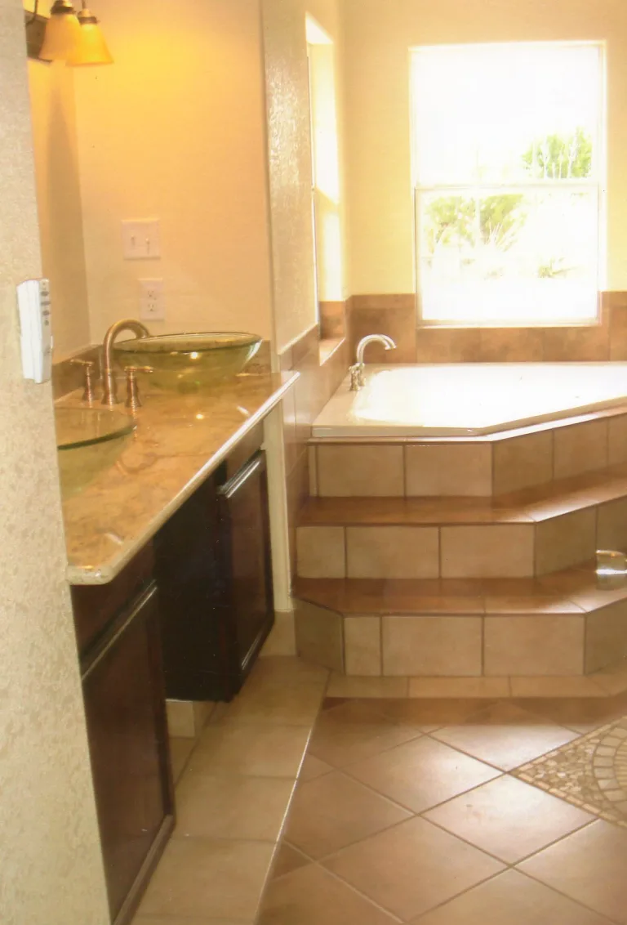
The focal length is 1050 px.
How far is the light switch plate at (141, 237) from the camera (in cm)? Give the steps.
Endpoints: (140, 219), (140, 260)
Physical size ≈ 11.0 cm
Size in the image = 260 - 219 = 41 px
Distance from the camera = focal length · physical size / size in the image = 1050 · 11.0 / 41 = 281.7 cm
